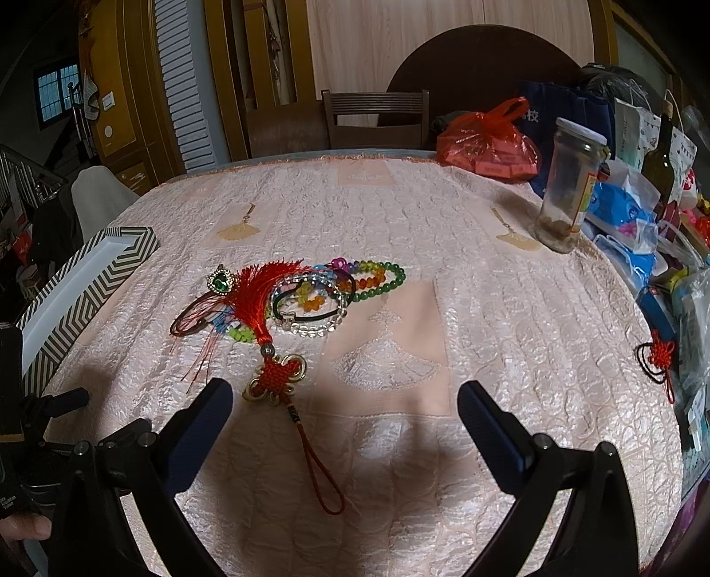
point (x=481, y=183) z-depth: 40.4 cm
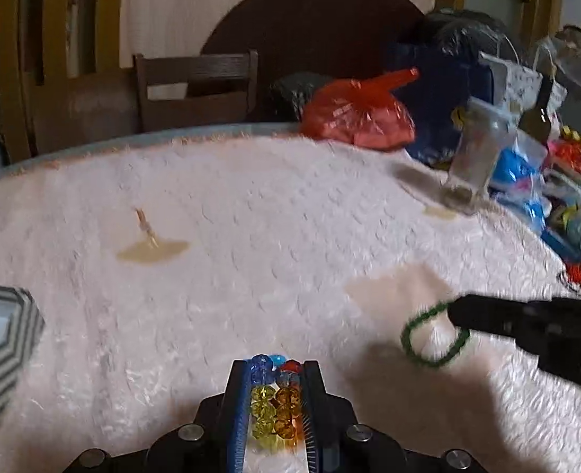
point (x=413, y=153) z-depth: 65.2 cm
